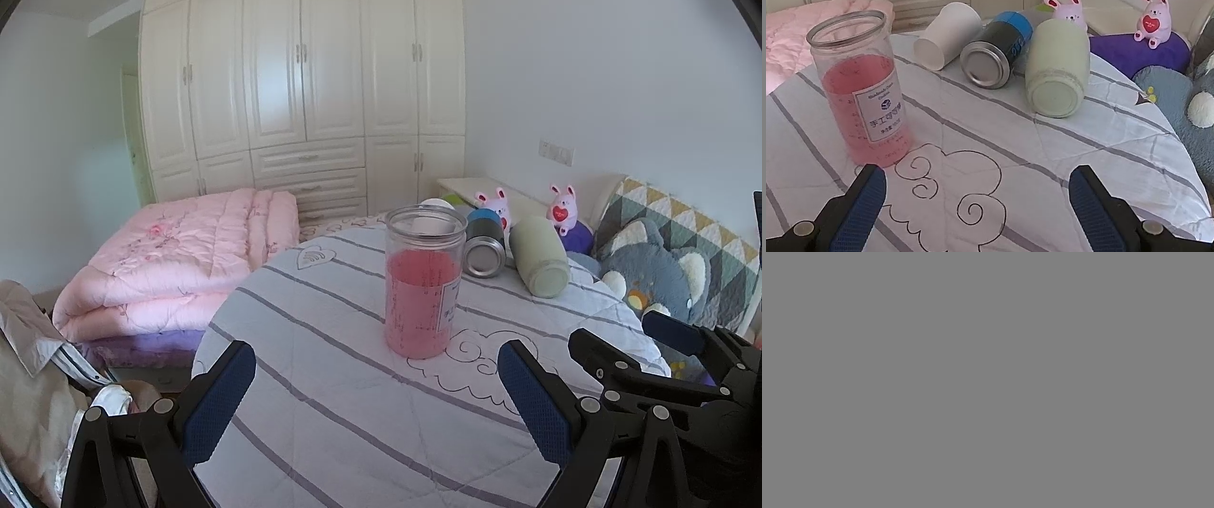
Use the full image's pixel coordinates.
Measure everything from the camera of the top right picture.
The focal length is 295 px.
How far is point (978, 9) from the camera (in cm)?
206.7
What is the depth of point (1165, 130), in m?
0.276
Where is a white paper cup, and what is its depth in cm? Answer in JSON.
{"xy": [949, 42], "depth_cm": 38.5}
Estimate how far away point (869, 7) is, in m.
1.432
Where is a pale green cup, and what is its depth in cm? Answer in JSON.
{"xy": [1058, 68], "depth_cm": 27.9}
